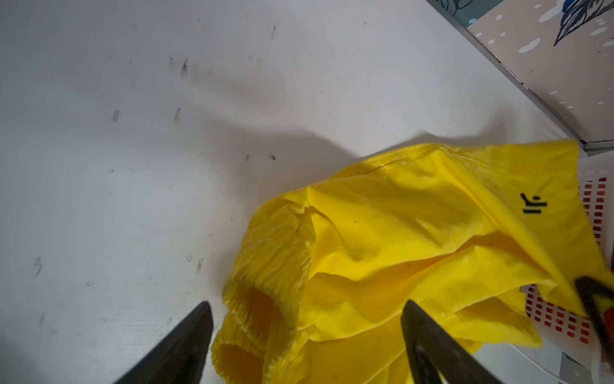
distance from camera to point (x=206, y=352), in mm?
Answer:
90 millimetres
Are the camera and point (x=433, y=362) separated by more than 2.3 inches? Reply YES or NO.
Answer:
YES
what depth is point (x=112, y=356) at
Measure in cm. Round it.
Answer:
16 centimetres
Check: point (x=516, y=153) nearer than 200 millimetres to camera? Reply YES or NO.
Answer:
NO
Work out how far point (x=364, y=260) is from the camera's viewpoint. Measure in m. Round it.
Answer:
0.21 metres
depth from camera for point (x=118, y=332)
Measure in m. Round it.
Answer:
0.16 metres
